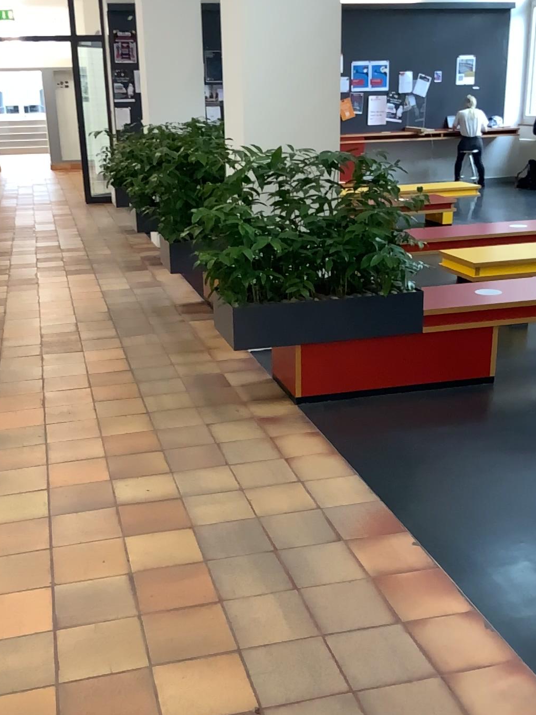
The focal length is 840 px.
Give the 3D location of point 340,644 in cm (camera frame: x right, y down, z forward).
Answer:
(21, 82, 238)

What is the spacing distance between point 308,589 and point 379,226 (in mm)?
2069

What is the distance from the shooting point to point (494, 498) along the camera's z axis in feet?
10.6

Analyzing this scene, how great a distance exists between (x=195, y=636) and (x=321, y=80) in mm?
3441

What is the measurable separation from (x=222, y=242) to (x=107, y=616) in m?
2.11

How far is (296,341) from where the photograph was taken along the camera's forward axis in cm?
412

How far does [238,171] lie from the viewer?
4.31 meters

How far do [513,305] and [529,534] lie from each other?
1.82m

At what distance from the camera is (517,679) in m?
2.23

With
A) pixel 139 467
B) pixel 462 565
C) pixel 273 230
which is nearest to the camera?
pixel 462 565

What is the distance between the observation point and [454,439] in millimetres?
3805

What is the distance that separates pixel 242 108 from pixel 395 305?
1483 mm

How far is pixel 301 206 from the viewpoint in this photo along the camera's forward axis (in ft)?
13.7

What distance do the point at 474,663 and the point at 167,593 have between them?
0.96 metres

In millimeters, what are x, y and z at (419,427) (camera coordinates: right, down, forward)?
(711, 330, 3945)

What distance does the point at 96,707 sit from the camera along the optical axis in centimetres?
214

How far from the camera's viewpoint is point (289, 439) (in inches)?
152

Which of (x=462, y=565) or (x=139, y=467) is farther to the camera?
(x=139, y=467)

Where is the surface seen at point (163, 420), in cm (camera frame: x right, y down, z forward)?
(-51, 30, 407)

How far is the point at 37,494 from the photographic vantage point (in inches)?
131

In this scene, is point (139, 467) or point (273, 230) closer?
point (139, 467)

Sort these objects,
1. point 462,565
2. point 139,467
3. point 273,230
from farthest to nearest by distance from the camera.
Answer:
point 273,230
point 139,467
point 462,565
